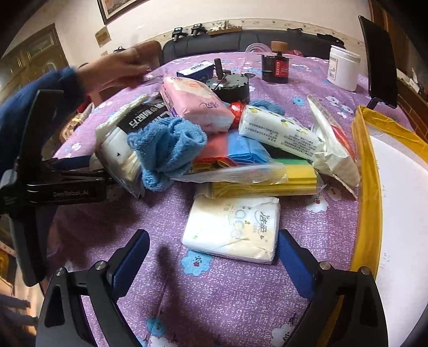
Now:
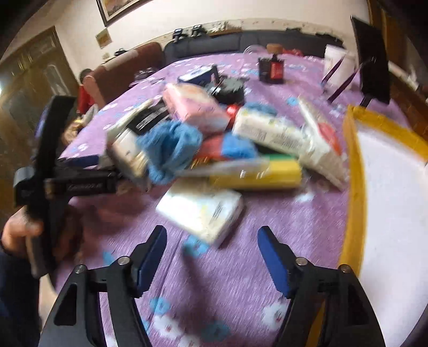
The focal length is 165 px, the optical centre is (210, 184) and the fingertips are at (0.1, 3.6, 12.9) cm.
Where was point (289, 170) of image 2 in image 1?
[306, 176]
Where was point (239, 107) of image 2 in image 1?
[244, 105]
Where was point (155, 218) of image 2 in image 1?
[150, 228]
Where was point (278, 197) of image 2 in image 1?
[290, 206]
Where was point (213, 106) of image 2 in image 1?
[216, 102]
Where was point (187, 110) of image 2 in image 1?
[186, 106]
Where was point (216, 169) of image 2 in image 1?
[222, 173]
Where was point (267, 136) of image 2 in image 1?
[279, 137]
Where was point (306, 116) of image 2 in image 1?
[318, 116]
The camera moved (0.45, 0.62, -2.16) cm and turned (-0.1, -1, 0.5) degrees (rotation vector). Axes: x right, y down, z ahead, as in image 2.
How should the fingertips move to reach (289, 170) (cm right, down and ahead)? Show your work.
Match in image 1: (306, 176)
Lens distortion: too large to triangulate
Estimated depth ≈ 13.2 cm
Right of the camera ≈ 6.8 cm
Down from the camera ≈ -1.2 cm
Offset = (right, down, depth) - fingertips = (6.8, -1.2, 13.2) - (0.1, 3.6, 12.9) = (6.7, -4.8, 0.3) cm
Is that point where the fingertips would close? no
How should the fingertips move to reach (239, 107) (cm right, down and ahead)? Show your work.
Match in image 1: (244, 105)
Lens distortion: too large to triangulate
Estimated depth ≈ 18.9 cm
Right of the camera ≈ 3.5 cm
Down from the camera ≈ -9.6 cm
Offset = (right, down, depth) - fingertips = (3.5, -9.6, 18.9) - (0.1, 3.6, 12.9) = (3.4, -13.2, 6.0) cm
Is that point where the fingertips would close? no
